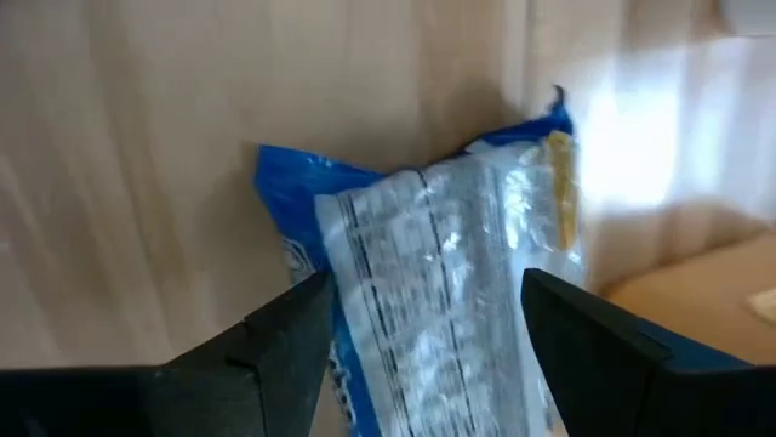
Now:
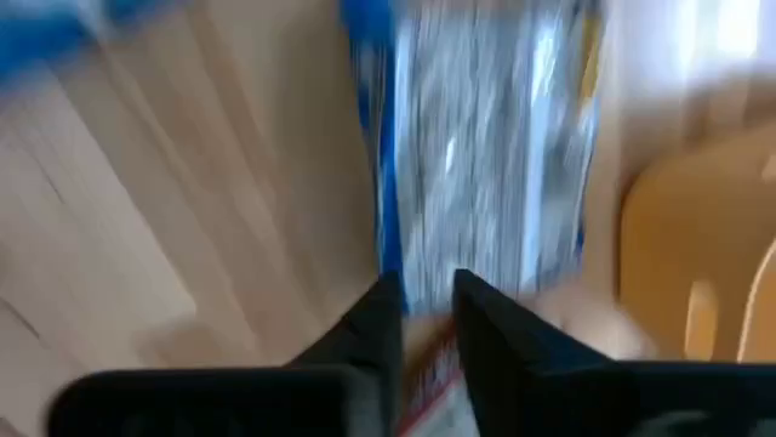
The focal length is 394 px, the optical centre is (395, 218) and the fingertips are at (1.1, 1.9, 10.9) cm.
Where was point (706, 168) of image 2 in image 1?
[681, 289]
